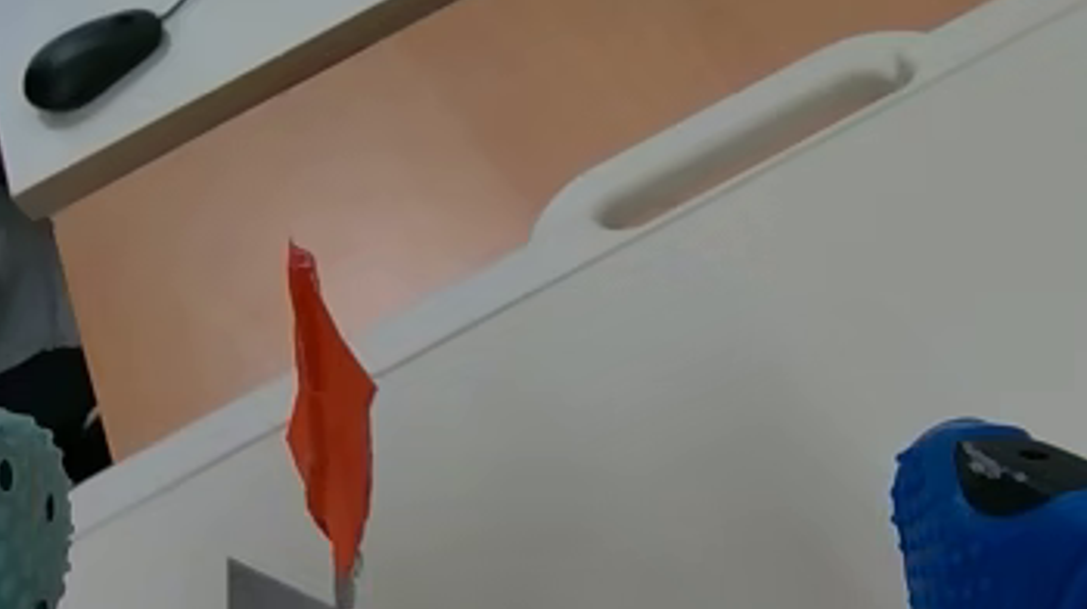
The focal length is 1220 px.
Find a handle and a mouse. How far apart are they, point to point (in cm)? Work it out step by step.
Handle: at (734, 138), depth ≈ 37.3 cm
Mouse: at (91, 54), depth ≈ 82.8 cm
Offset across the image ≈ 42.4 cm
Depth offset = 82.8 - 37.3 = 45.5 cm
Straight-line distance = √(offset across the image² + depth offset²) = √(42.4² + 45.5²) = 62.2 cm
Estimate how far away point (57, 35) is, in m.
0.844
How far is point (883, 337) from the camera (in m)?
0.307
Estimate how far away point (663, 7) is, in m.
0.746
